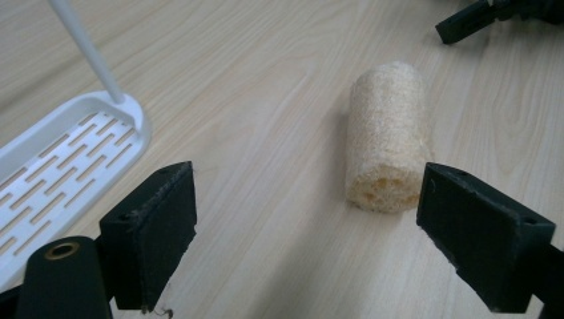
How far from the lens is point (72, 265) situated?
0.184 feet

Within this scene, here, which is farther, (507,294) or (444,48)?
(444,48)

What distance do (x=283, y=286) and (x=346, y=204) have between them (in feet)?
0.20

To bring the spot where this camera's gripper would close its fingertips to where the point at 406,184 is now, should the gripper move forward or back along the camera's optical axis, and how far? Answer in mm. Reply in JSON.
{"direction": "forward", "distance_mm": 32}

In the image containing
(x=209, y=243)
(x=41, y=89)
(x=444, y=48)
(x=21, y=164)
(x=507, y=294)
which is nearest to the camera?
(x=507, y=294)

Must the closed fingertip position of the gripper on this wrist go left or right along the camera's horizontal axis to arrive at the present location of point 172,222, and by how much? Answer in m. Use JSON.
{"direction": "left", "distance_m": 0.039}

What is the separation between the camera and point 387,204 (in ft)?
0.54

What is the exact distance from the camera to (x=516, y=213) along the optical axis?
6.4 cm

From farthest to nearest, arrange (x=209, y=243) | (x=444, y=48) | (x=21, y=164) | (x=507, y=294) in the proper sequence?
(x=444, y=48)
(x=21, y=164)
(x=209, y=243)
(x=507, y=294)

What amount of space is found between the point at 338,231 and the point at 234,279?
0.210 feet

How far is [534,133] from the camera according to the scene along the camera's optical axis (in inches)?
8.42

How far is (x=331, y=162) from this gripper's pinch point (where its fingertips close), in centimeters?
8.5

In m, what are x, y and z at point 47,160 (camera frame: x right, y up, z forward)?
(-0.155, 0.000, 0.189)

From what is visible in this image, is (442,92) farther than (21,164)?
Yes

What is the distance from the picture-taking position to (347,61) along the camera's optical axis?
25.4cm

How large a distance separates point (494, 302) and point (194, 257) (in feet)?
0.45

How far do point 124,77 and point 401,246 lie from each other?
0.789 feet

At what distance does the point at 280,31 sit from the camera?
27.5 cm

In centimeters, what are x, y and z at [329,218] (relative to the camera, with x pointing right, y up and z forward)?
(2.8, -3.5, 17.3)

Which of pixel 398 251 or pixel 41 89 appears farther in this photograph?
pixel 41 89

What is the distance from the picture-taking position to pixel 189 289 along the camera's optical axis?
15.0 centimetres

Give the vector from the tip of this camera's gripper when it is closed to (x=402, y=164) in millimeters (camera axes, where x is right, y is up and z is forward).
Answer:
(48, 5, 25)

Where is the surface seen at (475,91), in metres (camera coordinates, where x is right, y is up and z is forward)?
(0.160, 0.057, 0.237)

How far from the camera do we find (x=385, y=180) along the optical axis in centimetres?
14.8

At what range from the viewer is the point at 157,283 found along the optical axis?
0.231 ft

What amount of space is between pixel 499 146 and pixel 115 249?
24.2 centimetres

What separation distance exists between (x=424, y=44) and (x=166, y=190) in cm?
27.9
